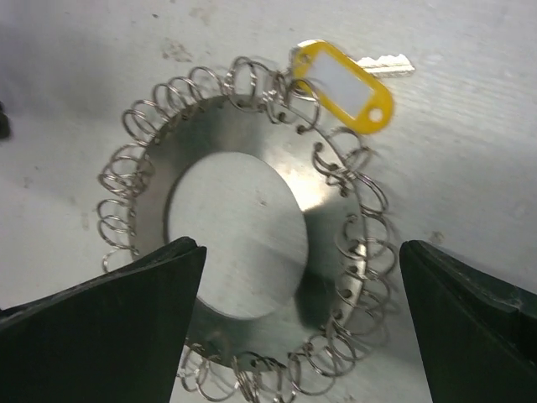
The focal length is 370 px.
The true length of the thin yellow-orange key, not its pixel size, is 2.1 inches.
The real width of the thin yellow-orange key is roughly 0.9 inches.
The z-distance from the camera to the thin yellow-orange key is 6.1 inches.
